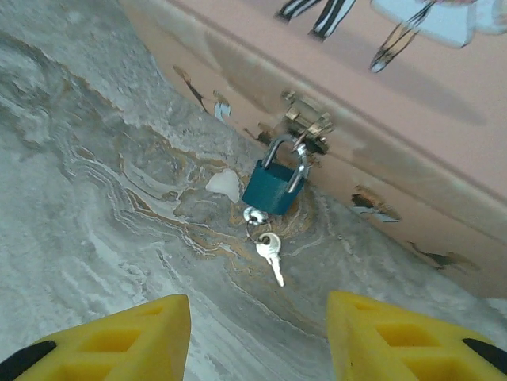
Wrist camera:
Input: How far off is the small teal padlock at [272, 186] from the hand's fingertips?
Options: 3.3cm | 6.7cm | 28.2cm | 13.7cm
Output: 6.7cm
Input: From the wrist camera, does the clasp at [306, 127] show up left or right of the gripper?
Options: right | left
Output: right
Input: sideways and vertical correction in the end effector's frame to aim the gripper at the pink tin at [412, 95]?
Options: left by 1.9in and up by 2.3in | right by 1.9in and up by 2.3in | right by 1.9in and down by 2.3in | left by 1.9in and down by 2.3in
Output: right by 1.9in and up by 2.3in
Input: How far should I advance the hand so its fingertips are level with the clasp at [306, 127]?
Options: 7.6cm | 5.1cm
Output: 5.1cm
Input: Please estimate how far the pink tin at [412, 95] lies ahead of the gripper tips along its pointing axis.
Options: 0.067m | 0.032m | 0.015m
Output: 0.032m
